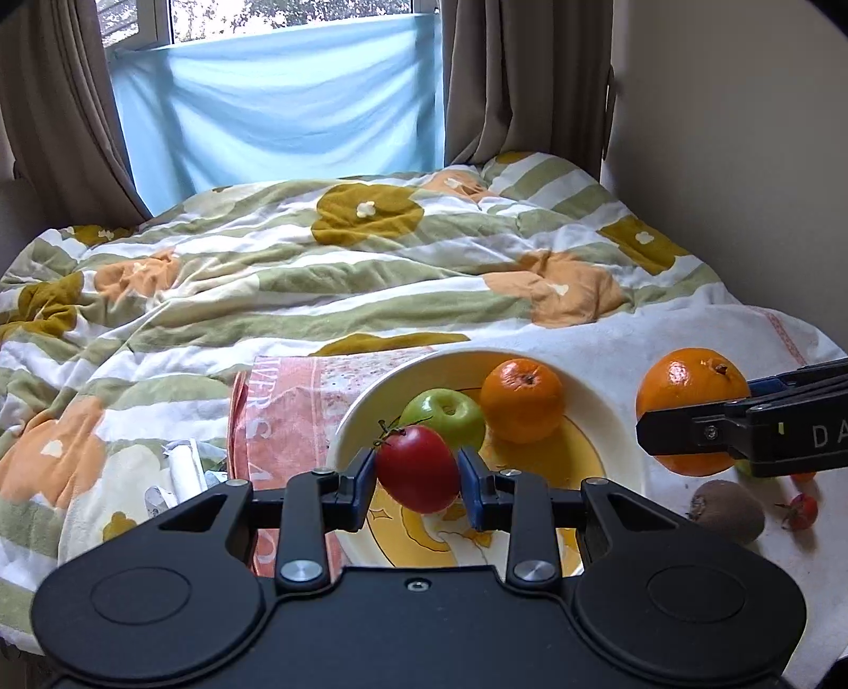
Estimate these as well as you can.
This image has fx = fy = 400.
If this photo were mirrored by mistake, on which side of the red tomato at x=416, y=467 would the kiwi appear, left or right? left
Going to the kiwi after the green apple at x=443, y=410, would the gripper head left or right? right
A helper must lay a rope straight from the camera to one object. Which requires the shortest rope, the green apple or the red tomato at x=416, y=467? the red tomato
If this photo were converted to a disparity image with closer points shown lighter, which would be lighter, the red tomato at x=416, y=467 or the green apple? the red tomato
